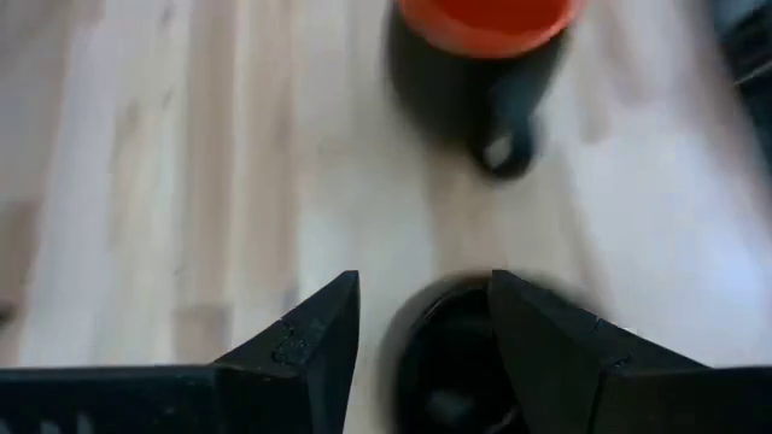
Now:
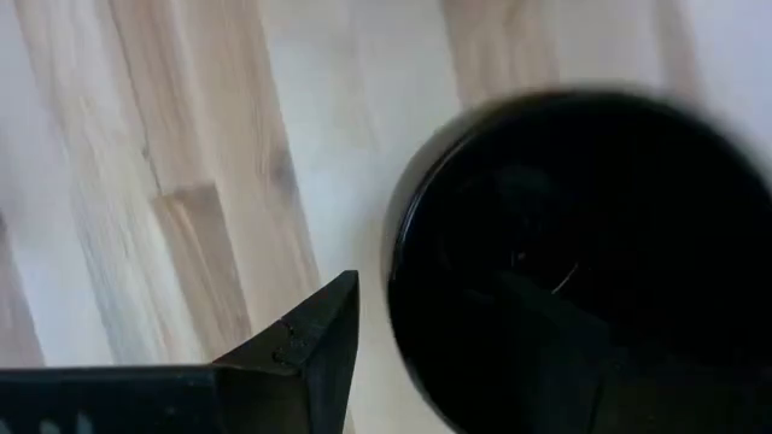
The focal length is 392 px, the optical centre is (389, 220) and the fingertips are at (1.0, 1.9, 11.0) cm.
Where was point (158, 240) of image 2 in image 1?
[166, 349]
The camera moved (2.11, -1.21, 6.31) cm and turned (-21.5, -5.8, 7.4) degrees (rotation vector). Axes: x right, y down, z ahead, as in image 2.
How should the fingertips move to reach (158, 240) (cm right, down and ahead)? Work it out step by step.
Same point in image 1: (166, 349)
Lens distortion: small
Without the rotation = (166, 349) rotated by (21.5, 5.8, -7.4) degrees = (234, 218)
Shift in x = 234 - 158 = 76 px
Pixels from centre = 234 - 389 = -155 px
Depth = (focal length * move right - pixels from centre * move ahead) / shift = (392 * 2.11 - (-155) * 6.31) / 76 = (827.12 - (-978.05)) / 76 = 1805.17 / 76 = 23.8 cm
Right of the camera = (x - centre x) * depth / focal length = (158 - 389) * 23.8 / 392 = -14.0 cm
Down from the camera = (y - centre y) * depth / focal length = (240 - 220) * 23.8 / 392 = 1.2 cm
Offset = (right, down, depth) - fingertips = (-14.0, 1.2, 23.8) - (1.0, 1.9, 11.0) = (-15.0, -0.7, 12.8) cm
Between the fingers? no
